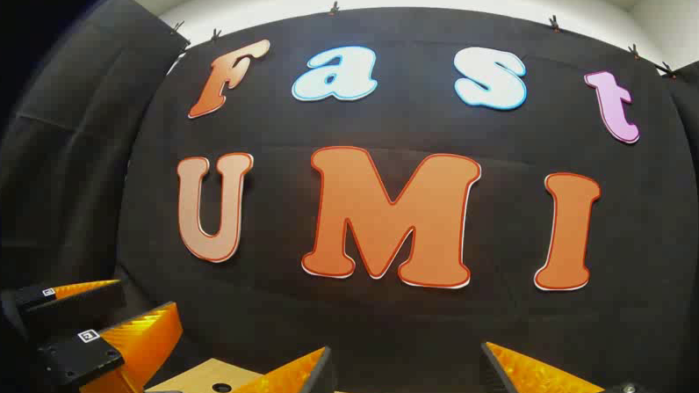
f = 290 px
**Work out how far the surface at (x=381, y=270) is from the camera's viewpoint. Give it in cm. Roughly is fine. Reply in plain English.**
The distance from the camera to the surface at (x=381, y=270) is 54 centimeters.

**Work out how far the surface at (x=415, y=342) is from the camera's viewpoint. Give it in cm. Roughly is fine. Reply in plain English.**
The distance from the camera to the surface at (x=415, y=342) is 52 centimeters.

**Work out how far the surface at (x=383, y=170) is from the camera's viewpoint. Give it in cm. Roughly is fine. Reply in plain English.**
The distance from the camera to the surface at (x=383, y=170) is 56 centimeters.

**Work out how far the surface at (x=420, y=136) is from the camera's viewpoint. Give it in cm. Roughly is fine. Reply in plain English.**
The distance from the camera to the surface at (x=420, y=136) is 56 centimeters.

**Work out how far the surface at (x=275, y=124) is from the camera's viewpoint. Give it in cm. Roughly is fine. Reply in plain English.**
The distance from the camera to the surface at (x=275, y=124) is 65 centimeters.

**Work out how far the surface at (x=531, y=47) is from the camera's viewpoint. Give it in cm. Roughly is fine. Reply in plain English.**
The distance from the camera to the surface at (x=531, y=47) is 54 centimeters.

